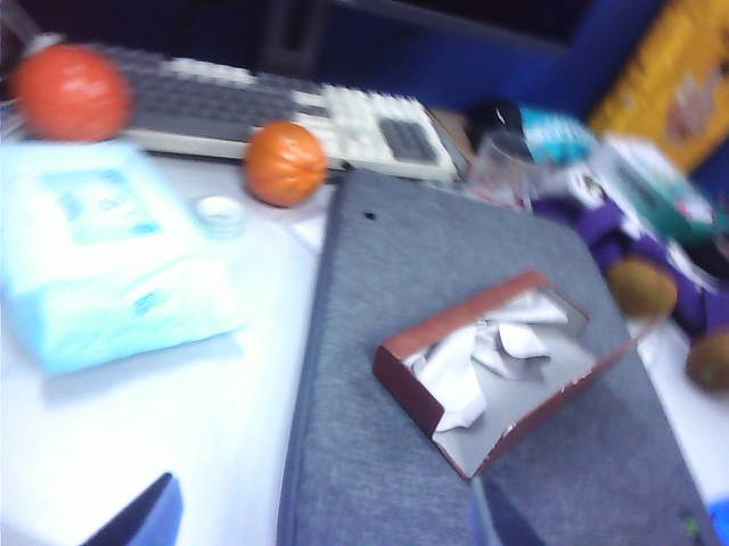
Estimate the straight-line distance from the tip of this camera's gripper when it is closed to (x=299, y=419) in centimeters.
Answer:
21.2

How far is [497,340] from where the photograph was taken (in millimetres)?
374

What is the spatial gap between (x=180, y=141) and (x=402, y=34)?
345 millimetres

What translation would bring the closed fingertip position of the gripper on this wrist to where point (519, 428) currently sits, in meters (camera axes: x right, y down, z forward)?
(0.090, 0.048, 0.194)

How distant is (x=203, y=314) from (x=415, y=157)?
351 mm

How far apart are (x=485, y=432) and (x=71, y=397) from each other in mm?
244

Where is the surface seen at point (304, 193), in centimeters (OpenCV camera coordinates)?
(-6.5, -7.5, 48.0)

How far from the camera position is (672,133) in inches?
31.28

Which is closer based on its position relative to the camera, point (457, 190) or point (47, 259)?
point (47, 259)

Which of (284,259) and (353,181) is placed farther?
(353,181)

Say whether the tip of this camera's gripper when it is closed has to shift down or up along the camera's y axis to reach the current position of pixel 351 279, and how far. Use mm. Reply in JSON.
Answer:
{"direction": "up", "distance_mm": 34}

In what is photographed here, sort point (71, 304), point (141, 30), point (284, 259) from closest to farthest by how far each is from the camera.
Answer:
point (71, 304) < point (284, 259) < point (141, 30)

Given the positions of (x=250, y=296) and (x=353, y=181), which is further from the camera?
(x=353, y=181)

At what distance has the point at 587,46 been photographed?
793 mm

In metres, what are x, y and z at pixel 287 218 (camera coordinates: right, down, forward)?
(-0.081, -0.052, 0.483)

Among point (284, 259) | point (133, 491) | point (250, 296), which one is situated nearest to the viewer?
point (133, 491)

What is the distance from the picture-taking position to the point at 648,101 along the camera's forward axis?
2.518 ft

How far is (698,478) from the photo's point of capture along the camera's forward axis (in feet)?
1.273

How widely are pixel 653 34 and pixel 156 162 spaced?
2.420 feet

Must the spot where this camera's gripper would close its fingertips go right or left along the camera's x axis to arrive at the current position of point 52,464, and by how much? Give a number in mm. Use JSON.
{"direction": "left", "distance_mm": 153}

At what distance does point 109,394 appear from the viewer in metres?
0.299

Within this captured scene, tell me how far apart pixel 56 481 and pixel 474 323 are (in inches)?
10.23

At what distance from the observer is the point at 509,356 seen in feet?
1.213

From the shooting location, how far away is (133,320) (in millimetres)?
302

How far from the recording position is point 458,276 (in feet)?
1.451

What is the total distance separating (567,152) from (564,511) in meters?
0.520

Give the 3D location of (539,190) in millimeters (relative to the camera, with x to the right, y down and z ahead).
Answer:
(207, -105, 650)
